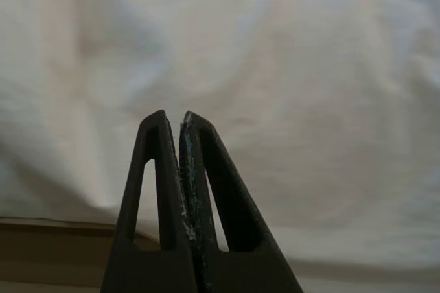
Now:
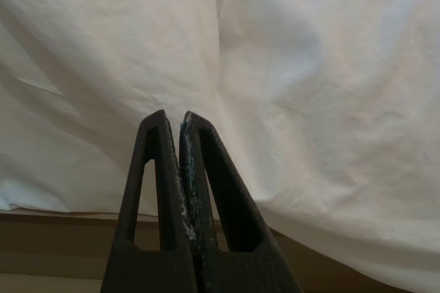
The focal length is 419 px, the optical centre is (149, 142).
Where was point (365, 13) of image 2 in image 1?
[217, 20]
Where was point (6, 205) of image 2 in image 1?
out of view
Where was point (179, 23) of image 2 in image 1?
[25, 30]
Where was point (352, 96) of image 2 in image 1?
[200, 102]
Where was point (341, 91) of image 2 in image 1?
[189, 97]
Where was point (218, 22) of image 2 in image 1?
[78, 28]
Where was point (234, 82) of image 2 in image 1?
[92, 88]
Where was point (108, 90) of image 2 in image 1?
out of view
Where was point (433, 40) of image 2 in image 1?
[286, 46]
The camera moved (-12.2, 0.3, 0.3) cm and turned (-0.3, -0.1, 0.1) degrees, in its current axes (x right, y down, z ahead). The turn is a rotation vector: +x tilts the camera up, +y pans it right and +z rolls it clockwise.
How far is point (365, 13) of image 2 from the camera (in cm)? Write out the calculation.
In image 1: (217, 20)
Lens distortion: small
Without the rotation = (217, 20) rotated by (0.3, 0.1, -0.1) degrees = (218, 17)
Disparity in x = 218 − 365 = -147 px
Pixels from centre = 218 − 149 = 69 px
Depth = (focal length × move right − pixels from centre × move ahead) / disparity = (419 × (-12.2) − 69 × 0.3) / (-147) = (-5111.8 − 20.7) / (-147) = -5132.5 / (-147) = 34.9 cm
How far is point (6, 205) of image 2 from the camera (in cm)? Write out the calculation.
In image 1: out of view, so can't triangulate
Depth by eye ≈ 54.4 cm
